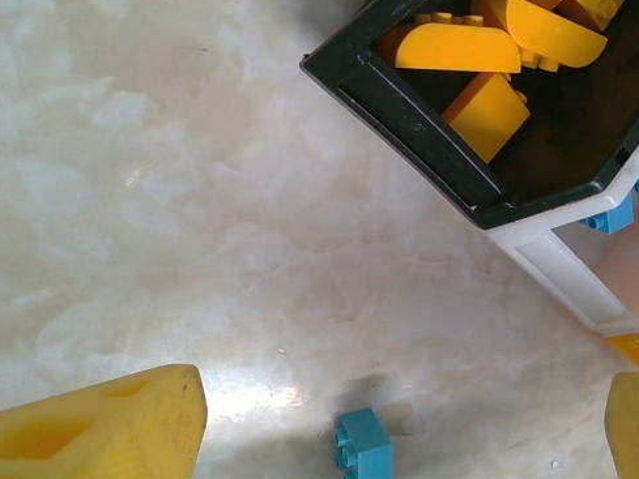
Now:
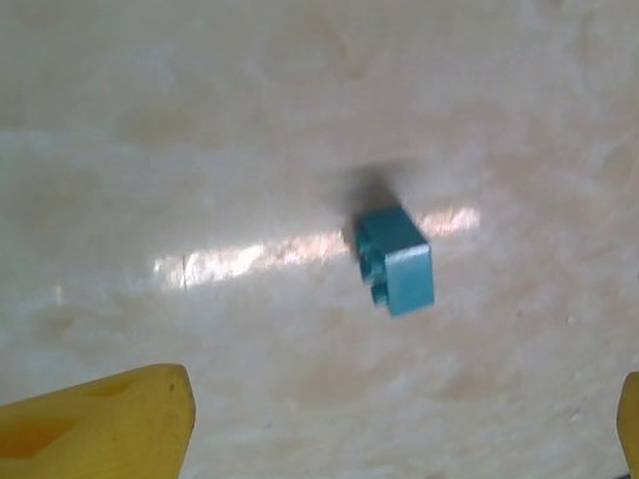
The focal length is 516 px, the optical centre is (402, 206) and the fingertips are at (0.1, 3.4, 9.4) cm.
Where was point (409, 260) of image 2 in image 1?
[376, 456]
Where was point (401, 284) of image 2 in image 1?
[368, 473]
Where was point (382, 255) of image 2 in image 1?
[356, 450]
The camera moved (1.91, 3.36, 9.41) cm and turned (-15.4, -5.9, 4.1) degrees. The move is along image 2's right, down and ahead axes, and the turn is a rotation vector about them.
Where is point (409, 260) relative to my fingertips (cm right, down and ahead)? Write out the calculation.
Match in image 1: (376, 456)
Lens distortion: small
With the camera's turn undone = (376, 456) rotated by (15.4, 5.9, -4.1) degrees = (441, 301)
Shift in y = 301 - 260 = 41 px
Pixels from centre = 301 - 206 = 95 px
Depth = (focal length * move down - pixels from centre * move ahead) / shift = (516 * 3.36 - 95 * 9.41) / 41 = (1733.76 - 893.95) / 41 = 839.81 / 41 = 20.5 cm
Right of the camera = (x - centre x) * depth / focal length = (409 - 402) * 20.5 / 516 = 0.3 cm
Down from the camera = (y - centre y) * depth / focal length = (260 - 206) * 20.5 / 516 = 2.1 cm
Offset = (right, down, depth) - fingertips = (0.3, 2.1, 20.5) - (0.1, 3.4, 9.4) = (0.2, -1.3, 11.1) cm
Between the fingers? no
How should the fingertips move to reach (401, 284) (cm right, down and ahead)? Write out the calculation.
Match in image 1: (368, 473)
Lens distortion: small
With the camera's turn undone = (368, 473) rotated by (15.4, 5.9, -4.1) degrees = (435, 315)
Shift in x = 435 - 401 = 34 px
Pixels from centre = 435 - 402 = 33 px
Depth = (focal length * move right - pixels from centre * move ahead) / shift = (516 * 1.91 - 33 * 9.41) / 34 = (985.56 - 310.53) / 34 = 675.03 / 34 = 19.9 cm
Right of the camera = (x - centre x) * depth / focal length = (401 - 402) * 19.9 / 516 = 0.0 cm
Down from the camera = (y - centre y) * depth / focal length = (284 - 206) * 19.9 / 516 = 3.0 cm
Offset = (right, down, depth) - fingertips = (0.0, 3.0, 19.9) - (0.1, 3.4, 9.4) = (-0.1, -0.4, 10.5) cm
Between the fingers? no
